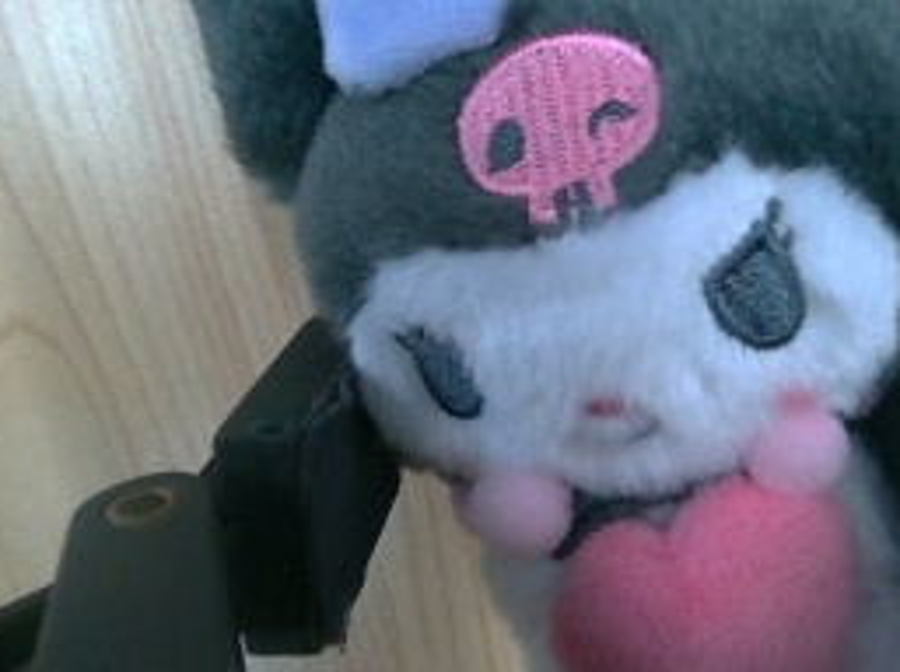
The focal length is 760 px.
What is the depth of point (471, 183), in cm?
6.8
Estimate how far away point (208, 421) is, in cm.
12.6
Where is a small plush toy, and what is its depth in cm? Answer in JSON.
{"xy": [593, 103], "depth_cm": 6.5}
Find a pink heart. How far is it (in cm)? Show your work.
Pixel: (702, 614)
Edges: (555, 602), (856, 602)
Size in pixels = 856 - 555 = 301 px
Actual size ~ 2.9 cm
Depth = focal length * actual size / size in pixels = 760 * 2.9 / 301 = 7.3 cm
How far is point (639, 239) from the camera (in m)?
0.068
